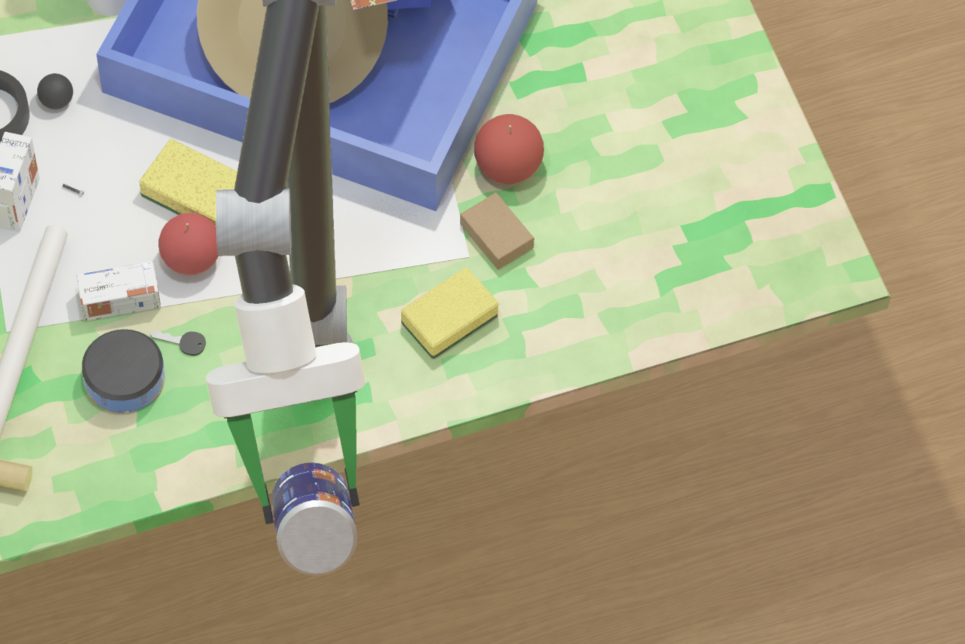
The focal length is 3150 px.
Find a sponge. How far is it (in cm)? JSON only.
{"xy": [449, 313], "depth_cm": 332.1}
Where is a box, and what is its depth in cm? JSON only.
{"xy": [118, 291], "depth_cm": 331.6}
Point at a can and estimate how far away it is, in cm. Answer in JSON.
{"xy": [123, 370], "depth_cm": 327.2}
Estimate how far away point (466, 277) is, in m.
3.343
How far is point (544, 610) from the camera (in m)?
3.927
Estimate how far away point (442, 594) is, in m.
3.935
